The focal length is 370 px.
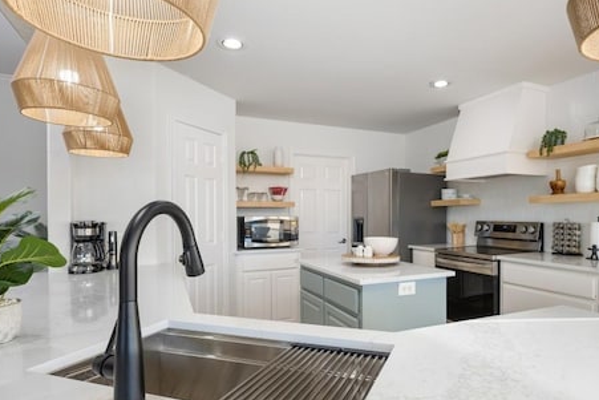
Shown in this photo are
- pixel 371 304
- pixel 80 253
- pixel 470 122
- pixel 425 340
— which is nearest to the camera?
pixel 425 340

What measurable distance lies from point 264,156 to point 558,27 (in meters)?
3.28

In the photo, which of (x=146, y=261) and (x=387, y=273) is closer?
(x=387, y=273)

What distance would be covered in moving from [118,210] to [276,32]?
5.80 feet

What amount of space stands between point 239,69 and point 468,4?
6.08 ft

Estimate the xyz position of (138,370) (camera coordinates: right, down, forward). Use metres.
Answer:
(-0.28, 0.30, 0.67)

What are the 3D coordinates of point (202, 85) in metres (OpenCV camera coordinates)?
(-0.88, -1.06, 3.64)

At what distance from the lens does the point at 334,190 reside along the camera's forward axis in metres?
5.03

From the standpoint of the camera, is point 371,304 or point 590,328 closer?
point 590,328

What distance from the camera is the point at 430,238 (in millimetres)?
4281

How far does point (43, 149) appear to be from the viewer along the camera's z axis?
404 cm

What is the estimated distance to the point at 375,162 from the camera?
525 centimetres

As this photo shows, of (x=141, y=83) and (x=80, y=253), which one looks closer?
(x=80, y=253)

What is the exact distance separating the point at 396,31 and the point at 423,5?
0.32 meters

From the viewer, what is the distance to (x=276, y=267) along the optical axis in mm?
3990

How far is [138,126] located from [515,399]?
307 cm

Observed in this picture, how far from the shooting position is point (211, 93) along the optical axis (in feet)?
12.3

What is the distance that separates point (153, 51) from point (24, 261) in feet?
2.17

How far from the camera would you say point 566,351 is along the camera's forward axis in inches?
33.9

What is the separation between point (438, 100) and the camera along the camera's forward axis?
3774 millimetres

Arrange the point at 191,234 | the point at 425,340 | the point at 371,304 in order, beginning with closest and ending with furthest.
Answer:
the point at 191,234, the point at 425,340, the point at 371,304

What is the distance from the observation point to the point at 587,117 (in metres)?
2.95

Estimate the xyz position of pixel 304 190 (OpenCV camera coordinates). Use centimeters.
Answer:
(9, -11, 488)
